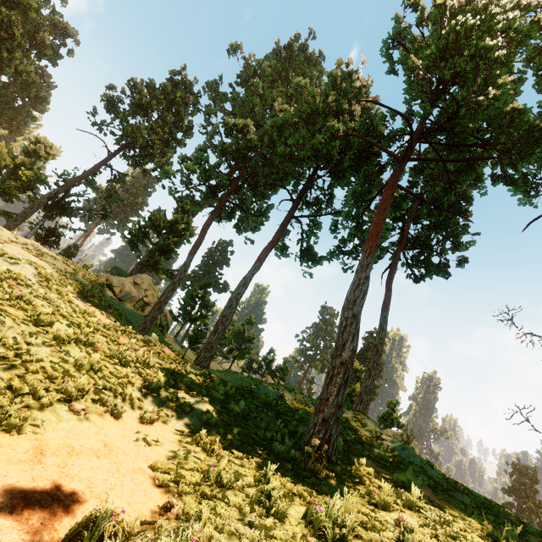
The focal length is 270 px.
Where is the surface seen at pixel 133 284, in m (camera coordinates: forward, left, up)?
(23.69, 12.03, -1.15)

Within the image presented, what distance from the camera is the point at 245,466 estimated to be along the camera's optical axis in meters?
5.86

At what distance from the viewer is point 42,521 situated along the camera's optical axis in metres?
2.95

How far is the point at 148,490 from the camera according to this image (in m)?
4.31

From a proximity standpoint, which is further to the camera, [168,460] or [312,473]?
[312,473]

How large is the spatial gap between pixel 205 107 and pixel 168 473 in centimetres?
4148

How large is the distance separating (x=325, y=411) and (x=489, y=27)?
1625 cm

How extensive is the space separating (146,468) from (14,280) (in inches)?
334

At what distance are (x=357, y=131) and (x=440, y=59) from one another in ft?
18.3

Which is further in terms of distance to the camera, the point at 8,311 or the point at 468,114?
the point at 468,114

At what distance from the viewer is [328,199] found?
24453mm

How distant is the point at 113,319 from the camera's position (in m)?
13.8

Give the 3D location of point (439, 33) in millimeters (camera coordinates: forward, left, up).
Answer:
(15820, -9814, 13867)

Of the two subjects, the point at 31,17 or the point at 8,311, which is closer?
the point at 8,311

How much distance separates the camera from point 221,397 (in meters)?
10.2

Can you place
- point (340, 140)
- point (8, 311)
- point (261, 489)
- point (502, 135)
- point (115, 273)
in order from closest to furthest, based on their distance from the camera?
1. point (261, 489)
2. point (8, 311)
3. point (502, 135)
4. point (340, 140)
5. point (115, 273)

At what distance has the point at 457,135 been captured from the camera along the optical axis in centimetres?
1459

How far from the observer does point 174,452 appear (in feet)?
18.6

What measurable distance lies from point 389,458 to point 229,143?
2042 centimetres

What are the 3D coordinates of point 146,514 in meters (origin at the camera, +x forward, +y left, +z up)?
(3.76, 1.73, -3.38)

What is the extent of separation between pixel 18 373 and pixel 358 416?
16.6m

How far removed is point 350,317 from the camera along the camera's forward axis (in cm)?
966

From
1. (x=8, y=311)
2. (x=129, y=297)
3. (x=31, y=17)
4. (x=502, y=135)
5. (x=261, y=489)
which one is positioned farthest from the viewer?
(x=31, y=17)
